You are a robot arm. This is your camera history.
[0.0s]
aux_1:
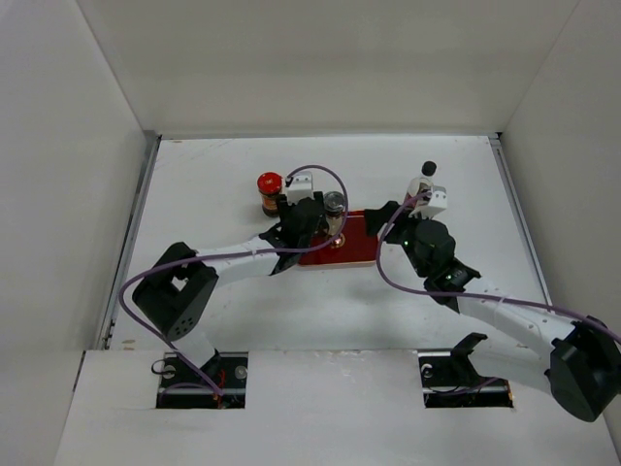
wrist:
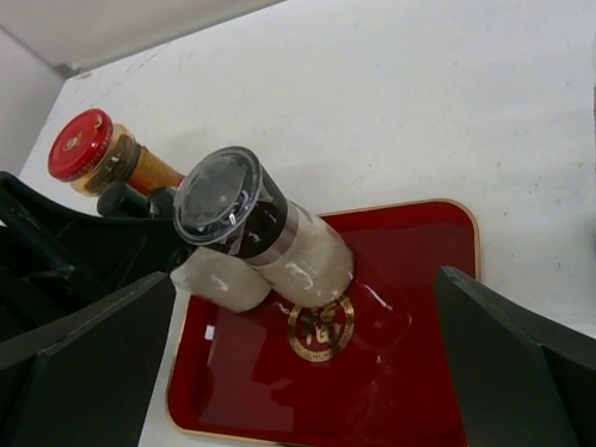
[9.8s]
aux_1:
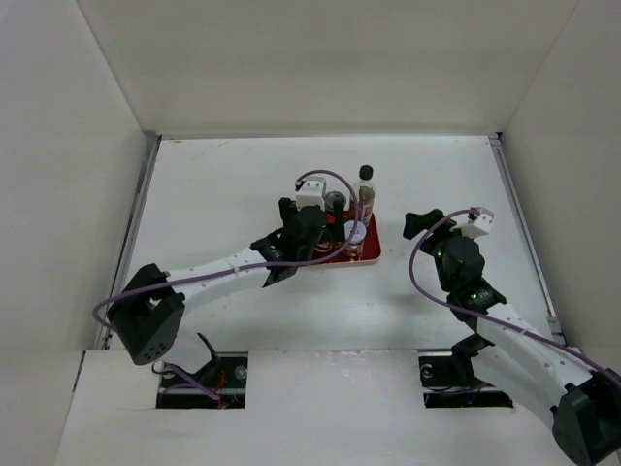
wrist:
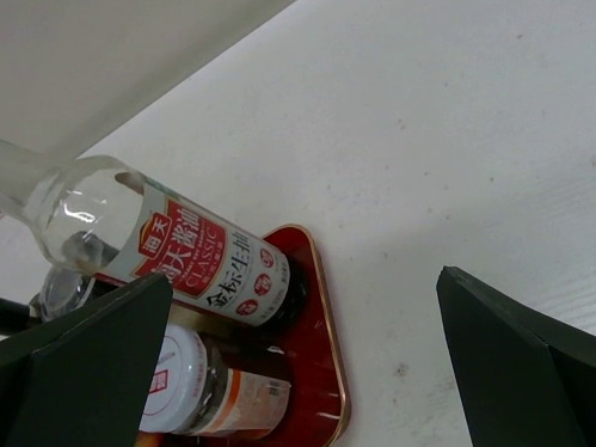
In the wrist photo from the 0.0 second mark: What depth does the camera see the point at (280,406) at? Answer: ~336 millimeters.
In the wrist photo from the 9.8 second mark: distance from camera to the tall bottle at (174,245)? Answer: ~261 millimeters.
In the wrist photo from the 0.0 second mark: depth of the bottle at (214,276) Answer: ~339 millimeters.
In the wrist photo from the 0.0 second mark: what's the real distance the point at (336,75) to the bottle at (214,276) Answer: ~242 millimeters.
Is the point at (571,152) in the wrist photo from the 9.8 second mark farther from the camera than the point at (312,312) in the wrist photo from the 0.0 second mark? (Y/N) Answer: N.
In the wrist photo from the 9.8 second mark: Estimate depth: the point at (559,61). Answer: ~308 millimeters.
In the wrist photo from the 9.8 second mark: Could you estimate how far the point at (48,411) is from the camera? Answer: ~85 millimeters.
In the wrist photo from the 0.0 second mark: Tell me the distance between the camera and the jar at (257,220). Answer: ~261 millimeters.
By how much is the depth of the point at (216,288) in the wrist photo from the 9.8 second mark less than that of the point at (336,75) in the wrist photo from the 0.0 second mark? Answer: 172 millimeters.
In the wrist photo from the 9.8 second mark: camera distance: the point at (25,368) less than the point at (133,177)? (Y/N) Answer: Y.
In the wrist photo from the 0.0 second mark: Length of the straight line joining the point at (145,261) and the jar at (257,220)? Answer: ~68 millimeters.
